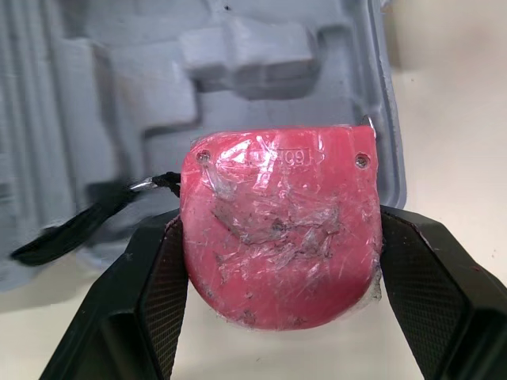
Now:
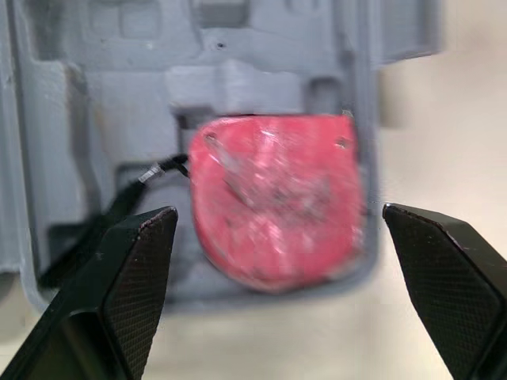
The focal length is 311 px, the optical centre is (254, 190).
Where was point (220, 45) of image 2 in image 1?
[226, 8]
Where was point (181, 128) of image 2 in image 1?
[198, 92]
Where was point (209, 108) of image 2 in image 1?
[221, 67]
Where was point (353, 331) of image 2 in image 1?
hidden
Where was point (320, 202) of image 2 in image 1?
moved
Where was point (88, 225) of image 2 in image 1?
[120, 184]
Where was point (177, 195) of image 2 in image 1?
hidden
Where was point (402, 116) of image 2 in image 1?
[418, 57]
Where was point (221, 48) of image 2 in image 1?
[227, 10]
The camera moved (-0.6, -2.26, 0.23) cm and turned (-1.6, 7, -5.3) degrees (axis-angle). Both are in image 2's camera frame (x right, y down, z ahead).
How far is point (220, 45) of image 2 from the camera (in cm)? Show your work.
Same point in image 1: (226, 8)
Lens distortion: small
Without the rotation = (226, 8) rotated by (1.6, -7, 5.3) degrees = (204, -10)
Disparity in y = -10 - 45 = -55 px
Pixels from centre = -10 - 190 = -200 px
Depth = (focal length * move down - pixels from centre * move ahead) / disparity = (311 * (-2.26) - (-200) * 0.23) / (-55) = (-702.86 - (-46)) / (-55) = -656.86 / (-55) = 11.9 cm
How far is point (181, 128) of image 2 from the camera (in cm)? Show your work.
Same point in image 1: (198, 92)
Lens distortion: small
Without the rotation = (198, 92) rotated by (1.6, -7, 5.3) degrees = (167, 73)
Disparity in y = 73 - 128 = -55 px
Pixels from centre = 73 - 190 = -117 px
Depth = (focal length * move down - pixels from centre * move ahead) / disparity = (311 * (-2.26) - (-117) * 0.23) / (-55) = (-702.86 - (-26.91)) / (-55) = -675.95 / (-55) = 12.3 cm
